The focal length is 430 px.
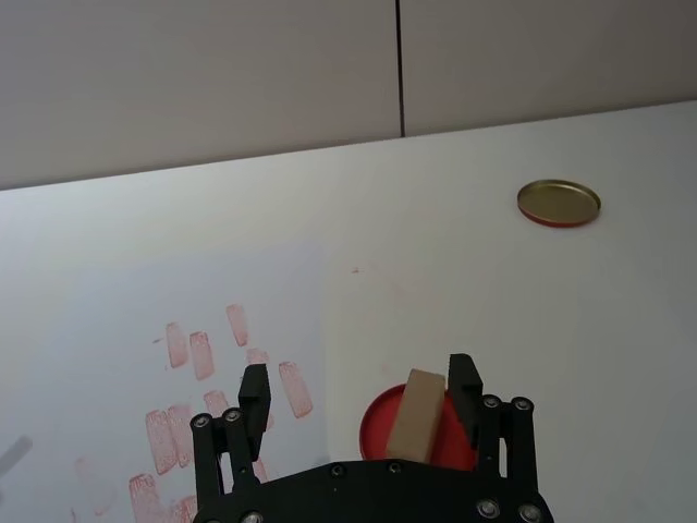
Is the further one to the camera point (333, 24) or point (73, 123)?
point (73, 123)

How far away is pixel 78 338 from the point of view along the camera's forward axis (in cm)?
31.7

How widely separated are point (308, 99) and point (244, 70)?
2.71 inches

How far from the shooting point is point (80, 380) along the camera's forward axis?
0.954ft

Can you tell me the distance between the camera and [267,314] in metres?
0.32

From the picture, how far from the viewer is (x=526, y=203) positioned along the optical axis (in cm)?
36.7

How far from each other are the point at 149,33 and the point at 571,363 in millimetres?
445

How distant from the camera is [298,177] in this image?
0.44 metres

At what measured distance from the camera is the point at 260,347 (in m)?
0.30

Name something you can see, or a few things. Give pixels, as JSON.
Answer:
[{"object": "stamp", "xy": [416, 414]}]

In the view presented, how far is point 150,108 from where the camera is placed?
443mm

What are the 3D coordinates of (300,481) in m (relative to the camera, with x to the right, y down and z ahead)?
(-0.012, 0.056, 0.110)

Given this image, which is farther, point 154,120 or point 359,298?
point 154,120

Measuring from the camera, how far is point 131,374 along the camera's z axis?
0.29m

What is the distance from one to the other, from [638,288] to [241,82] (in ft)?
1.29

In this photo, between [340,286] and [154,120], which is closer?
[340,286]

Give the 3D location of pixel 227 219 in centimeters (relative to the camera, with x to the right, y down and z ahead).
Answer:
(-11.3, -4.0, 40.1)

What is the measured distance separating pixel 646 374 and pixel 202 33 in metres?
0.45
